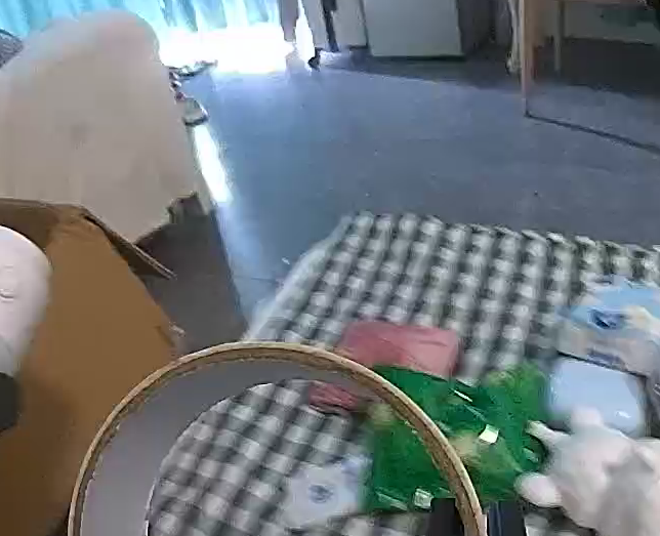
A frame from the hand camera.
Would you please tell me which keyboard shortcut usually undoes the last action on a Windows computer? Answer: Ctrl+Z
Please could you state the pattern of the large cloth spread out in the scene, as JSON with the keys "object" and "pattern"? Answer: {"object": "cloth", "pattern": "checkered"}
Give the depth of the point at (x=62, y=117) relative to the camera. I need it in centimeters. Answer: 126 cm
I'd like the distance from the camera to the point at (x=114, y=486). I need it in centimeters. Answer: 13 cm
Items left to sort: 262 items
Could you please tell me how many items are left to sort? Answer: 262 items
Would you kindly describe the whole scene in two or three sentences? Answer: A checkered cloth is spread out in a room with a dark floor, and on it are a shiny green item, a pinkish-red item, some pale blue items and a white plush-looking object. A brown cardboard box stands at the left in front of something draped in a cream covering, and a round rim crosses the foreground. Bright light comes in by turquoise curtains at the back.
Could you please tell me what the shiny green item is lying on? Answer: A checkered cloth
